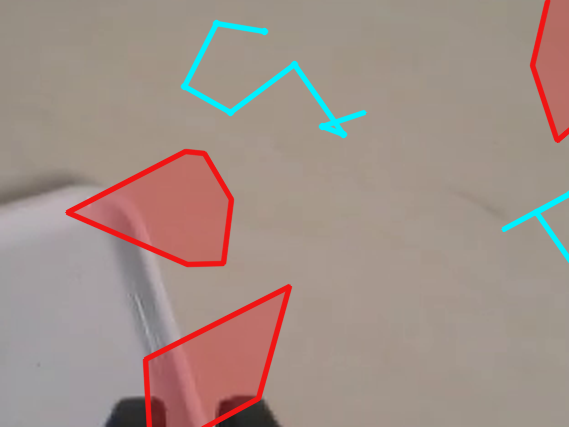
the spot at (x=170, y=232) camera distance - 454 millimetres
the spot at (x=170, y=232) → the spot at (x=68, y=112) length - 88 millimetres
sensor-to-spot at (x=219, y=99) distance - 480 millimetres
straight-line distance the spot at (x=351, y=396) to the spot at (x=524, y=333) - 90 millimetres
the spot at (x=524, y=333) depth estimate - 452 millimetres
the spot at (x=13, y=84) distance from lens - 475 millimetres
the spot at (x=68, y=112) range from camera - 471 millimetres
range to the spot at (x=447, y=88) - 490 millimetres
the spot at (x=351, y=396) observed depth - 436 millimetres
